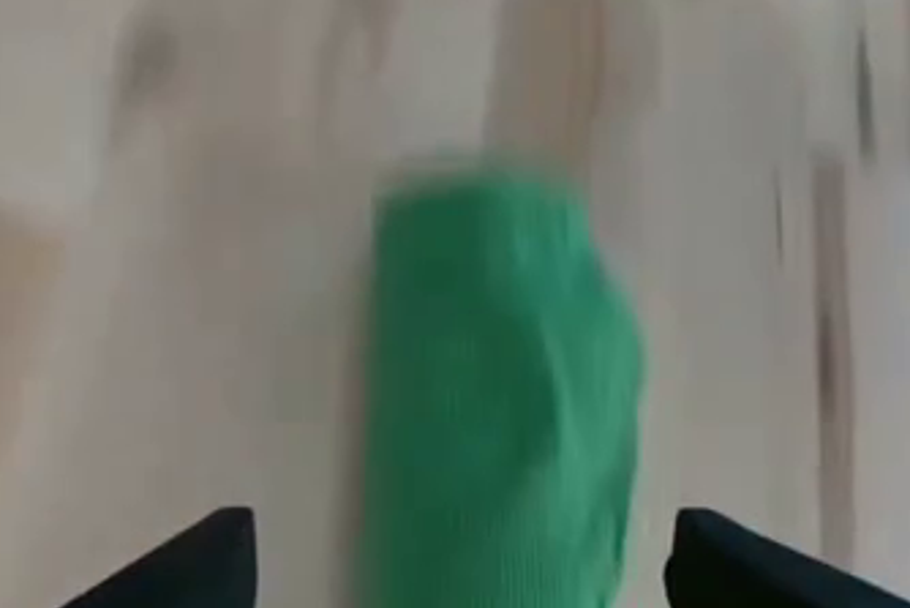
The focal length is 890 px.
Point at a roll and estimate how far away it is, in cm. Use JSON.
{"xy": [499, 483], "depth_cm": 14.0}
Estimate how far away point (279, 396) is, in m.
0.19
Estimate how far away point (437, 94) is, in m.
0.22
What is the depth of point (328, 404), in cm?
18.7
